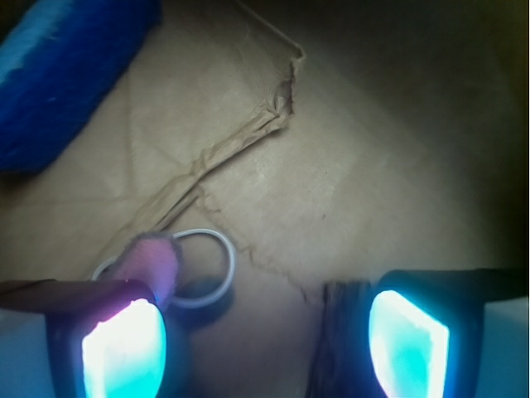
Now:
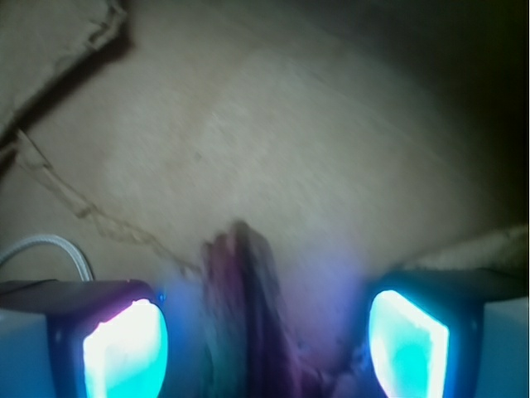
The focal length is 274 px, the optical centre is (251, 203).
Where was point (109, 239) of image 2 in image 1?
[261, 269]
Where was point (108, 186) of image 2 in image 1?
[263, 231]
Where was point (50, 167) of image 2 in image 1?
[220, 211]
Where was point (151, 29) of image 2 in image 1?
[296, 113]
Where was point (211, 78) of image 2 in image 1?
[336, 159]
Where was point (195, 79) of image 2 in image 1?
[325, 158]
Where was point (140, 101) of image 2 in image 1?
[287, 170]
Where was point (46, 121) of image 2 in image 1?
[217, 175]
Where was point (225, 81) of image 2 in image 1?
[345, 163]
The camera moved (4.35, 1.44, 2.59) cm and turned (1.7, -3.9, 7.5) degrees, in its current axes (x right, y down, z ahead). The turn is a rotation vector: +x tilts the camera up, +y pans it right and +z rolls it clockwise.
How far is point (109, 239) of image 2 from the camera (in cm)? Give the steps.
Same point in image 1: (261, 269)
Lens distortion: small
Without the rotation = (261, 269) rotated by (-1.7, 3.9, -7.5) degrees = (289, 275)
Shift in x = 289 - 109 = 180 px
Pixels from centre = 289 - 251 = 38 px
Depth = (focal length · move right - pixels from centre · move ahead) / shift = (274 · 4.35 - 38 · 2.59) / 180 = (1191.9 - 98.42) / 180 = 1093.48 / 180 = 6.1 cm
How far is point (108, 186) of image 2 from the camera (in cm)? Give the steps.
Same point in image 1: (263, 231)
Lens distortion: small
Without the rotation = (263, 231) rotated by (-1.7, 3.9, -7.5) degrees = (286, 236)
Shift in x = 286 - 108 = 178 px
Pixels from centre = 286 - 251 = 35 px
Depth = (focal length · move right - pixels from centre · move ahead) / shift = (274 · 4.35 - 35 · 2.59) / 178 = (1191.9 - 90.65) / 178 = 1101.25 / 178 = 6.2 cm
